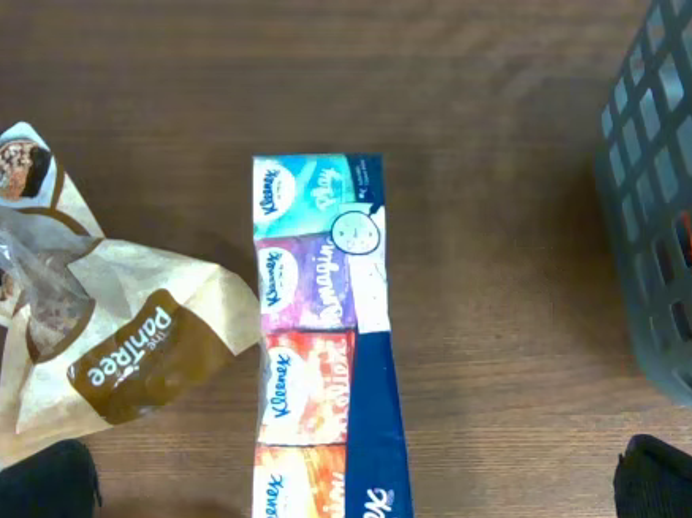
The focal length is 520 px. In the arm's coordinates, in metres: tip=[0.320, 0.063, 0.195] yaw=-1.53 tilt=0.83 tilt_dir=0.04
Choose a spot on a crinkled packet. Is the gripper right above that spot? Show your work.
Crinkled packet: pixel (333, 501)
Where the gripper would land: (365, 481)
Offset right in the picture ≈ -0.014 m
Offset up in the picture ≈ -0.008 m
Picture right, in the arm's axes = (cos(yaw), sin(yaw)) = (cos(-1.53), sin(-1.53)) = (0.041, -0.999)
Picture up, in the arm's axes = (-sin(yaw), cos(yaw)) = (0.999, 0.041)
Move = offset right · picture right + offset up · picture up = -0.014 · (0.041, -0.999) + (-0.008) · (0.999, 0.041) = (-0.009, 0.014) m
Goal = tip + move = (0.320, 0.063) + (-0.009, 0.014) = (0.311, 0.077) m
Distance to move = √((-0.009)² + 0.014²) = 0.017 m
Lined up (within 0.02 m)? 0.017 < 0.02, so yes
